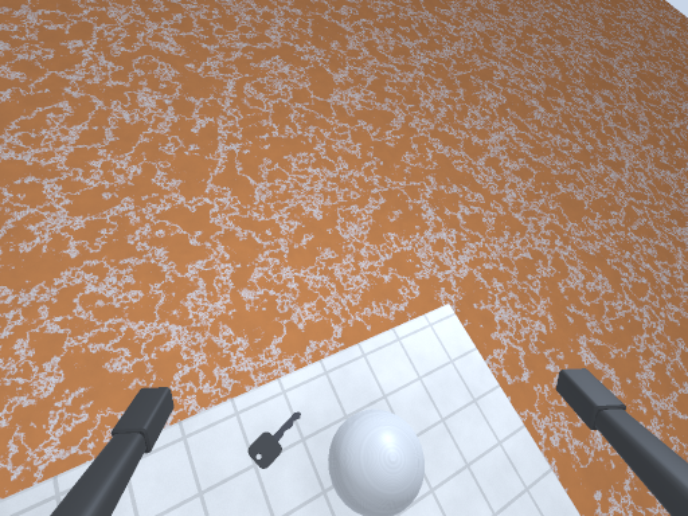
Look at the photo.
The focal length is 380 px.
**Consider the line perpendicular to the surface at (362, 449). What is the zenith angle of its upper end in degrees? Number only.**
35

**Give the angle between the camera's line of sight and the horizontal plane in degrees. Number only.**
56

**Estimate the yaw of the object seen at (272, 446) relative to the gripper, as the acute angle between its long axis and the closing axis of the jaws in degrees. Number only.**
45

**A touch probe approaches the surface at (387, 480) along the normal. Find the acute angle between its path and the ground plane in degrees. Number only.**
68

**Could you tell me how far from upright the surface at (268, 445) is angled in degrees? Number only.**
90

